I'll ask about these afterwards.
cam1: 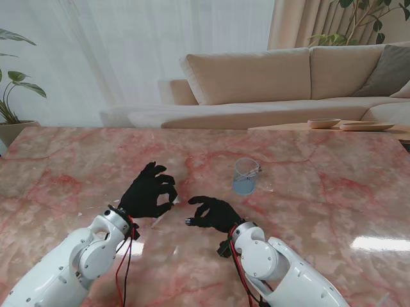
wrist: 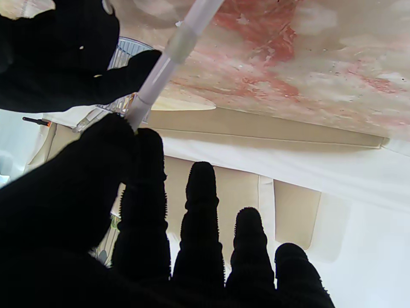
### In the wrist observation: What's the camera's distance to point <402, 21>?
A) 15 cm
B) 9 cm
A)

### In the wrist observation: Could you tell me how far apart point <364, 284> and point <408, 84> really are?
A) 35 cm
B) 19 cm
A)

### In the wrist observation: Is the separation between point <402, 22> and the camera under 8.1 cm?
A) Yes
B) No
B)

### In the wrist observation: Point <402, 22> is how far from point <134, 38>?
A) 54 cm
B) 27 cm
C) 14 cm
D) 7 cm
B)

